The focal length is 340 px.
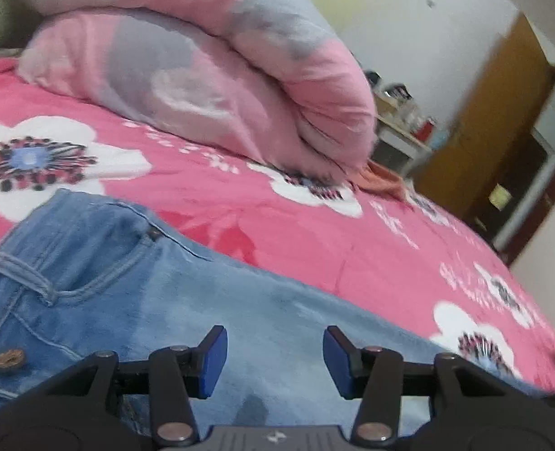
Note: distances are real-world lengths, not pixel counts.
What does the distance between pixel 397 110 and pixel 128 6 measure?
75.57 inches

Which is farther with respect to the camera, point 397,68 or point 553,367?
point 397,68

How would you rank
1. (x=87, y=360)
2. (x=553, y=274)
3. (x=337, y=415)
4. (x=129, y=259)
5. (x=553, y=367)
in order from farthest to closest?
(x=553, y=274) → (x=553, y=367) → (x=129, y=259) → (x=337, y=415) → (x=87, y=360)

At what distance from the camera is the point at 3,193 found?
0.217 metres

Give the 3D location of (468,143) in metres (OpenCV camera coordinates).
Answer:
(1.332, -0.597, 2.046)

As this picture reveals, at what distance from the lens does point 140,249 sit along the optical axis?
228 mm

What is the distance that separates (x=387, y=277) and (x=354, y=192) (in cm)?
31.2

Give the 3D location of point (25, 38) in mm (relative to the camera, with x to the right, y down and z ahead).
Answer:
(-502, -394, 457)

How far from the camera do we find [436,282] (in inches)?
19.52

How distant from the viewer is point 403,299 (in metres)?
0.396

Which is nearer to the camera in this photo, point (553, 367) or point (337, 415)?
point (337, 415)

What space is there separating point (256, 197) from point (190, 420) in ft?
1.289

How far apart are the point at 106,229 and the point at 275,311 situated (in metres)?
0.139

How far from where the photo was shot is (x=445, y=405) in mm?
61

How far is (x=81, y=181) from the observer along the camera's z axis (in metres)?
0.287

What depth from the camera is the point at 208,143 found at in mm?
514

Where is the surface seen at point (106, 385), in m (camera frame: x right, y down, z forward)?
(-0.042, 0.038, 0.068)

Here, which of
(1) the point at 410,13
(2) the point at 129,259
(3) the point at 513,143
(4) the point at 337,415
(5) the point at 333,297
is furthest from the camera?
(3) the point at 513,143

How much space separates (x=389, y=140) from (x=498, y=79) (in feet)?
3.218

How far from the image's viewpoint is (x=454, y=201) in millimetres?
2353

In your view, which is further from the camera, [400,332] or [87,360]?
[400,332]

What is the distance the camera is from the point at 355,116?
0.522 metres

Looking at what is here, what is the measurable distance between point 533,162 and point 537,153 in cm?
24.5
